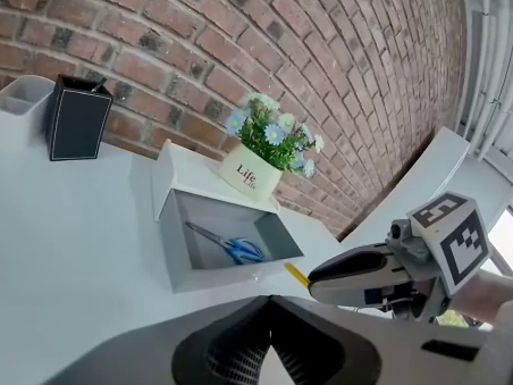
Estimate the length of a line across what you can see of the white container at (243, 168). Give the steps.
Physical size ~ 11.5 cm
Edge pixels: (224, 157), (273, 189)
Apparent size = sqrt((273 - 224)**2 + (189 - 157)**2) = 59 px
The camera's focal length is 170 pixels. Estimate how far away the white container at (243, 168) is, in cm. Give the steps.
Distance from the camera = focal length * physical size / apparent size = 170 * 11.5 / 59 = 33.1 cm
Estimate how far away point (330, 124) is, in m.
0.541
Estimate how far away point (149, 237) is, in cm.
20.9
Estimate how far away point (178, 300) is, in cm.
17.2
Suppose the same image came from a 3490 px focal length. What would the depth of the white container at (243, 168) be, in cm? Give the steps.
Distance from the camera = focal length * physical size / apparent size = 3490 * 11.5 / 59 = 680.3 cm
